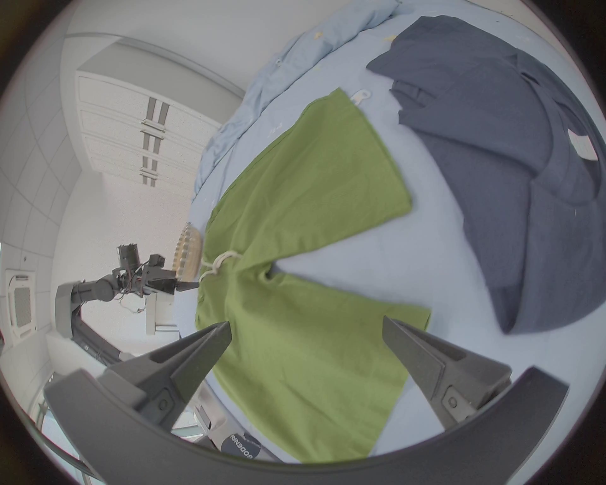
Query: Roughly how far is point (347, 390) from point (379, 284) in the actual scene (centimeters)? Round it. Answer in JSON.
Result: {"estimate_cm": 10}
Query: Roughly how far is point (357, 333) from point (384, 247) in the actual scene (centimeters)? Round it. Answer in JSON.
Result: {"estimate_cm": 8}
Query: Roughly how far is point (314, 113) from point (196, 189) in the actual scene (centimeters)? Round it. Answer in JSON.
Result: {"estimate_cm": 116}
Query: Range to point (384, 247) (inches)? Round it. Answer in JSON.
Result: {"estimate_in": 5}
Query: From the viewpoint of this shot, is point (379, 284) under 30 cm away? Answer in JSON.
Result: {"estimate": true}
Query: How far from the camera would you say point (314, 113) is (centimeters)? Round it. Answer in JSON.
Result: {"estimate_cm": 23}
